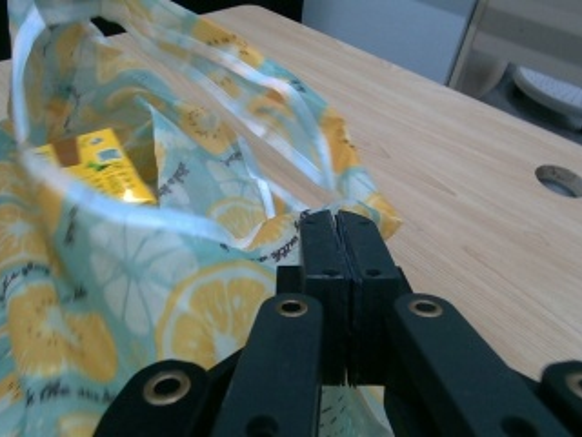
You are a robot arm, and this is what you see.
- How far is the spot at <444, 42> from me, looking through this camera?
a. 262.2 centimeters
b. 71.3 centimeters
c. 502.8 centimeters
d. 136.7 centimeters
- d
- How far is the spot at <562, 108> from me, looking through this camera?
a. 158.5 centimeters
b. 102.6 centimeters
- a
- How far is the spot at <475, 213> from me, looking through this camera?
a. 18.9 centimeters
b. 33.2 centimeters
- b
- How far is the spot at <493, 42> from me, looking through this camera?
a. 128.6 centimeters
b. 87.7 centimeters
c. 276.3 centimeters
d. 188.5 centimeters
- a
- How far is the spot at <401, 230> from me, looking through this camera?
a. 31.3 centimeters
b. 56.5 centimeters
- a
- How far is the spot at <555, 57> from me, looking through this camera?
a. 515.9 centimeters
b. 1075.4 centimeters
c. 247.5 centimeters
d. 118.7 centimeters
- d
